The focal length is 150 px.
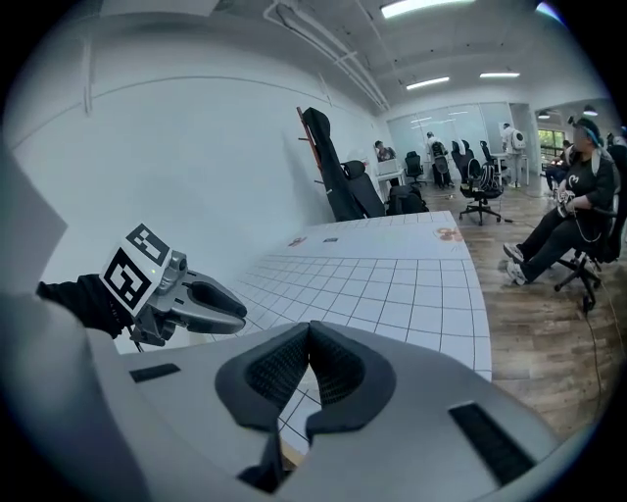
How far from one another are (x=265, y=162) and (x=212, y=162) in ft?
1.28

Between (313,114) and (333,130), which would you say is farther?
(333,130)

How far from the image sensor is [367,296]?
0.39 metres

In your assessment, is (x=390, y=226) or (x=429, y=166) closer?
(x=390, y=226)

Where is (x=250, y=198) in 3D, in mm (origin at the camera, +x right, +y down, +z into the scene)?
(-409, -330, 915)

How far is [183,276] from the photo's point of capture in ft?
0.57

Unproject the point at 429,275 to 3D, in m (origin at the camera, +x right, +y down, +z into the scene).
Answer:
(0.333, 0.076, 0.352)

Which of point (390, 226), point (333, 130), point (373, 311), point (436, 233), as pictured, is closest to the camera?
point (373, 311)

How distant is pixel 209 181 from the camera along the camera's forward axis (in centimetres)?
71.3

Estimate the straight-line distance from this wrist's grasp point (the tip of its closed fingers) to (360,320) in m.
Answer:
0.28

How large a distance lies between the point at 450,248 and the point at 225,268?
1.06 m

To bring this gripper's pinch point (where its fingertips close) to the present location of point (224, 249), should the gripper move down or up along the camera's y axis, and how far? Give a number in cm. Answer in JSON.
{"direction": "up", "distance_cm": 4.5}

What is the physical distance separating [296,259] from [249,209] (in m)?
0.48

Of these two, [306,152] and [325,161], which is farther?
[306,152]

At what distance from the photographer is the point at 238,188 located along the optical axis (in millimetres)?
851

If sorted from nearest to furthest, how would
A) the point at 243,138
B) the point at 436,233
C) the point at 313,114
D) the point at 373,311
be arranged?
the point at 373,311
the point at 436,233
the point at 243,138
the point at 313,114

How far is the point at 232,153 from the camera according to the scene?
2.628 feet

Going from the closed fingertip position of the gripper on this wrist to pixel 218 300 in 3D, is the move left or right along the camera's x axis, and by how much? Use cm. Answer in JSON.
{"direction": "left", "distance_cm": 14.1}

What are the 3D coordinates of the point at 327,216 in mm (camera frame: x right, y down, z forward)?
(167, -342, 1551)

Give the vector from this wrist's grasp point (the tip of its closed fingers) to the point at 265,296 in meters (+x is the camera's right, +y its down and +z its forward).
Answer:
(-0.180, 0.140, 0.454)

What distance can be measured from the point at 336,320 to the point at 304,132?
166.4cm

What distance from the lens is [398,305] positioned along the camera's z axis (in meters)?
0.32

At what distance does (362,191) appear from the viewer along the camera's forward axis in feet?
4.18

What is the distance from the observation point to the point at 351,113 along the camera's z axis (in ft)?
7.38

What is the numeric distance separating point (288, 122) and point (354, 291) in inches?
60.58

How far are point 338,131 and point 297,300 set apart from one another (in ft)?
7.68

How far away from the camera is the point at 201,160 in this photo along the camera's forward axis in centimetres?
66.2
